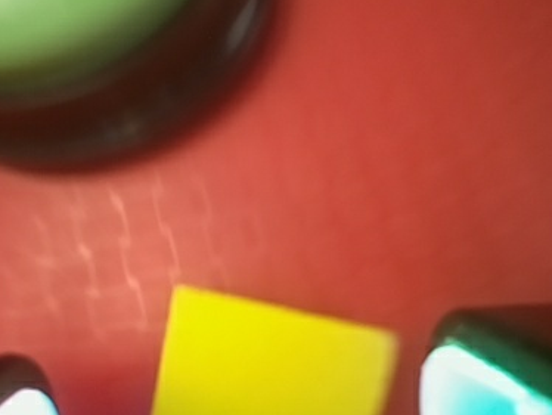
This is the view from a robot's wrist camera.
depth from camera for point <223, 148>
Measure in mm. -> About 107 mm.
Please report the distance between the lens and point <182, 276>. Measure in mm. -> 101 mm from the camera.
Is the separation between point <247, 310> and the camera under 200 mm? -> yes
